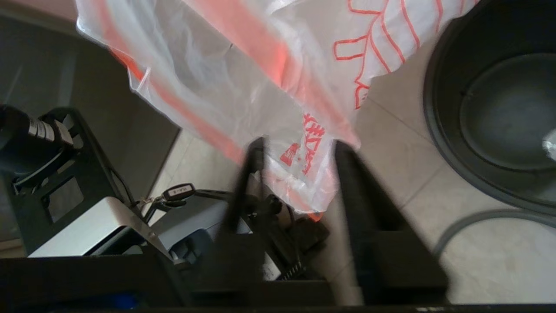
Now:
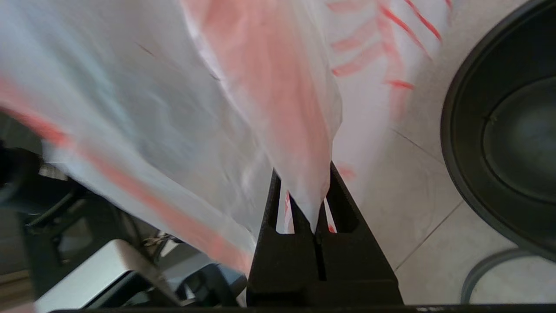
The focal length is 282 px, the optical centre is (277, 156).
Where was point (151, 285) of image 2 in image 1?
[144, 240]
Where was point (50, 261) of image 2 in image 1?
[41, 220]
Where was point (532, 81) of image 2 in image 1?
[505, 59]
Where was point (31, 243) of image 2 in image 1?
[19, 202]
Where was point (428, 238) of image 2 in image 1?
[405, 206]
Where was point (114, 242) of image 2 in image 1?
[107, 199]
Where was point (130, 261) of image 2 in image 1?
[124, 217]
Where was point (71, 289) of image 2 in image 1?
[64, 245]
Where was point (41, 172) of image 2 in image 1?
[30, 130]
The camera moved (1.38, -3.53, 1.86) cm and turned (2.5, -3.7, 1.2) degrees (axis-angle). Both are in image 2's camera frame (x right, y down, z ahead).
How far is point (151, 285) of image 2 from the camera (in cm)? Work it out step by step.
Match in image 1: (144, 240)
Lens distortion: small
Corrected for the turn = (144, 240) rotated by (-2.5, 3.7, -1.2) degrees = (166, 254)
Parallax in y = 254 − 285 = -31 px
Pixels from centre = 254 − 156 = 98 px
Depth = (focal length × move down − pixels from centre × move ahead) / parallax = (282 × (-3.53) − 98 × 1.86) / (-31) = (-995.46 − 182.28) / (-31) = -1177.74 / (-31) = 38.0 cm
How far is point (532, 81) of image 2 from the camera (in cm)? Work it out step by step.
Match in image 1: (505, 59)
Lens distortion: small
Corrected for the turn = (505, 59) rotated by (-2.5, 3.7, -1.2) degrees = (531, 62)
Parallax in y = 62 − 81 = -19 px
Pixels from centre = 62 − 156 = -94 px
Depth = (focal length × move down − pixels from centre × move ahead) / parallax = (282 × (-3.53) − (-94) × 1.86) / (-19) = (-995.46 − (-174.84)) / (-19) = -820.62 / (-19) = 43.2 cm
